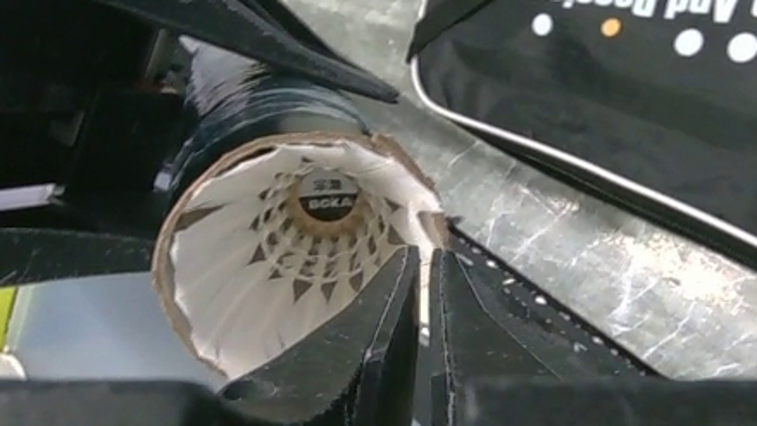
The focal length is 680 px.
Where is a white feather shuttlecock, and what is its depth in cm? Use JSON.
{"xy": [268, 247], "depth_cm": 18.7}
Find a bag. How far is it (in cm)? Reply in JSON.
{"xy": [754, 69], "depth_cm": 28.1}
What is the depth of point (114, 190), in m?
0.246
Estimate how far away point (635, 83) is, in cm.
31.5
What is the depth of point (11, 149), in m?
0.208
